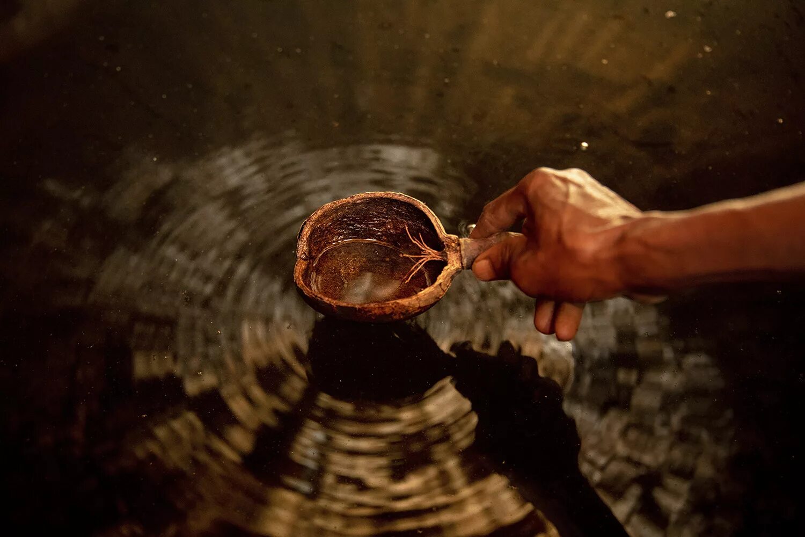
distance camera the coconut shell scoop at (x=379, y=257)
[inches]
Close to 21.9 in.
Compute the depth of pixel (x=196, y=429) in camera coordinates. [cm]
I'd say 49.5 cm.
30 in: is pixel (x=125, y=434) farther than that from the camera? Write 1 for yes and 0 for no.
0
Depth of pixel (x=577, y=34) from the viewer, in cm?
Roughly 68.5 cm from the viewpoint.
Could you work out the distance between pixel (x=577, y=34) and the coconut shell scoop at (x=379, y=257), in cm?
Around 31.4 cm.
